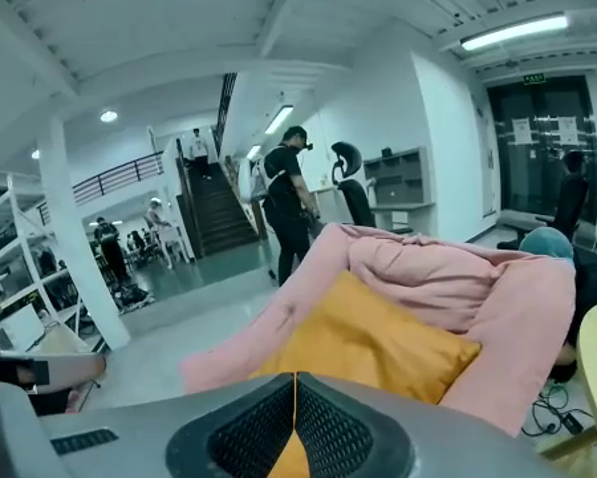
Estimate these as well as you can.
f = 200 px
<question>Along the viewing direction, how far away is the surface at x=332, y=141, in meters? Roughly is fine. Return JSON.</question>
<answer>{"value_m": 3.2}</answer>
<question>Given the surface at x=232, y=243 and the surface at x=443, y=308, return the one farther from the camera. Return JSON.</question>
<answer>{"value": "surface at x=232, y=243"}</answer>
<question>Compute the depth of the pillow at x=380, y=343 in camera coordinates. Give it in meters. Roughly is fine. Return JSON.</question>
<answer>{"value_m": 0.3}</answer>
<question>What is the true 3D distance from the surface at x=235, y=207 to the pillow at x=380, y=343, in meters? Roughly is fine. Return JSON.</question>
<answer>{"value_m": 4.9}</answer>
